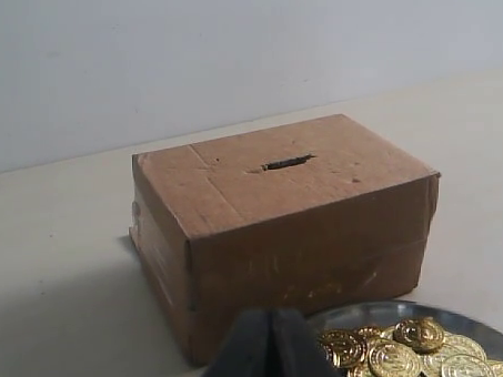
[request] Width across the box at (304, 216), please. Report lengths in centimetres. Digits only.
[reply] 15.3
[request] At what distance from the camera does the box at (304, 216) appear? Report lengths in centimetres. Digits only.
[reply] 35.0
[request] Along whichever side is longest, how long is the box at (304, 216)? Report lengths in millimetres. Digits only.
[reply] 230
